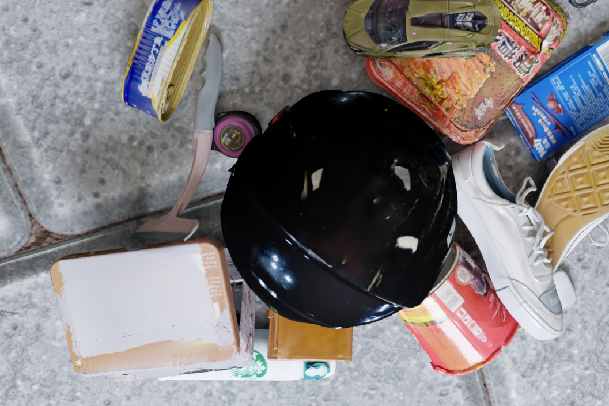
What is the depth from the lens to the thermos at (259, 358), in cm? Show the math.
Edges: (160, 378), (324, 378)
True size across the line of sight: about 21.3 cm
Apparent size = 324 - 160 = 164 px
Focal length: about 530 px
Distance = focal length * true size / apparent size = 530 * 21.3 / 164 = 68.8 cm
